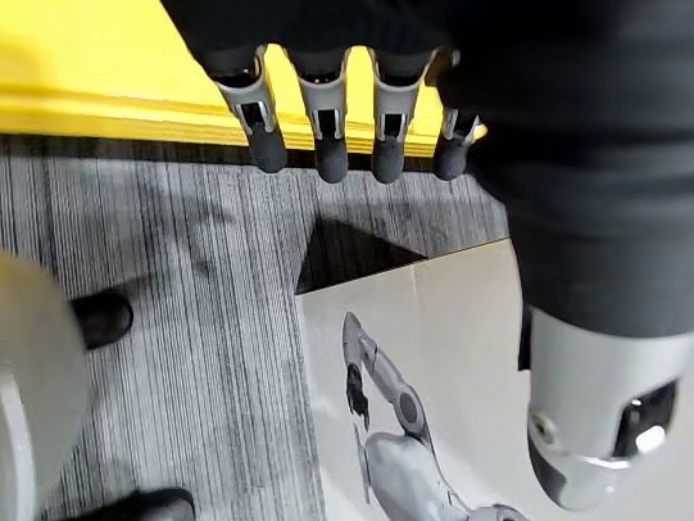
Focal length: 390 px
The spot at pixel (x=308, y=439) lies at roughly 58.3 centimetres from the camera.
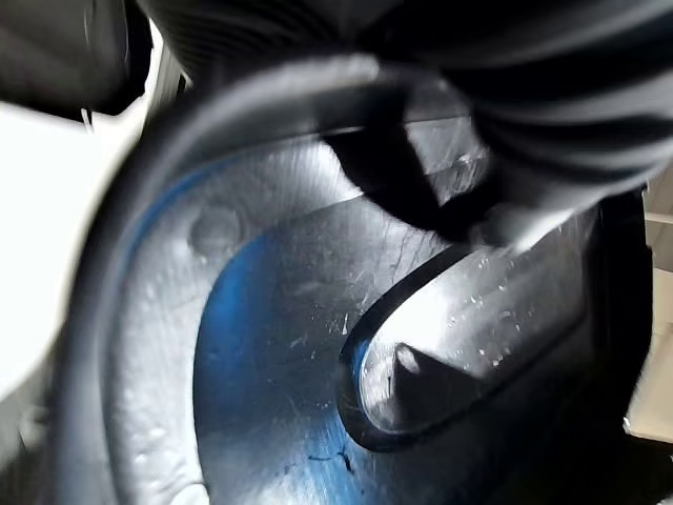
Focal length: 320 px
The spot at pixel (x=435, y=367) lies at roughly 10.9 centimetres from the camera.
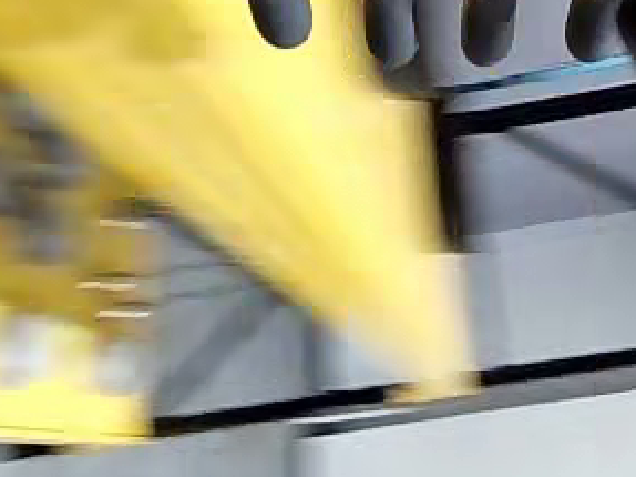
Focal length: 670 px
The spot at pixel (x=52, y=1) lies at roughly 17.5 centimetres from the camera.
